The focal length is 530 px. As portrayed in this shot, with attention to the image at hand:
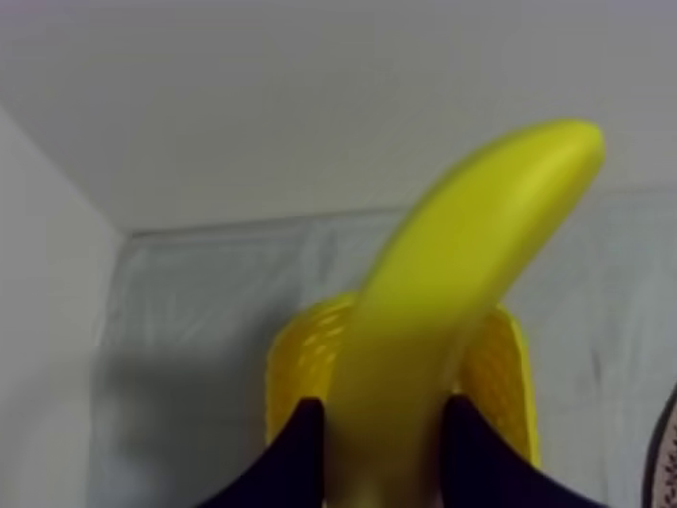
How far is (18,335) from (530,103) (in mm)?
491

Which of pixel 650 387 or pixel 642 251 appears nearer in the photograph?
pixel 650 387

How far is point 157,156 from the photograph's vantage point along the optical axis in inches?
18.64

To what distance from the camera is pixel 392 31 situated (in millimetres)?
355

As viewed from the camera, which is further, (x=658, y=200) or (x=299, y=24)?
(x=658, y=200)

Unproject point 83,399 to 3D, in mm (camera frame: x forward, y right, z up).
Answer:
(483, -267, -149)

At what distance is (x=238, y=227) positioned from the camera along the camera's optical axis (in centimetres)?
56.1

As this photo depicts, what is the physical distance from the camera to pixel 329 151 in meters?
0.475

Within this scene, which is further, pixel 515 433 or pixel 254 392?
pixel 254 392

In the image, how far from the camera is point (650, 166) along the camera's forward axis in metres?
0.470

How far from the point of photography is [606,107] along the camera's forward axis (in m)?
0.407

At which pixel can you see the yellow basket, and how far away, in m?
(511, 378), 0.367 m

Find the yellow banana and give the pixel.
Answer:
[457,296]

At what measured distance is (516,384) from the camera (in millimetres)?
352

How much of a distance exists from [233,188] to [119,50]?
194mm

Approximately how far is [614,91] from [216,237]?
0.423 m

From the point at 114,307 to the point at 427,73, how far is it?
40.8 centimetres

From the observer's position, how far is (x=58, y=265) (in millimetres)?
467

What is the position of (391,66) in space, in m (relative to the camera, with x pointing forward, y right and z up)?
(0.385, 0.040, 0.145)
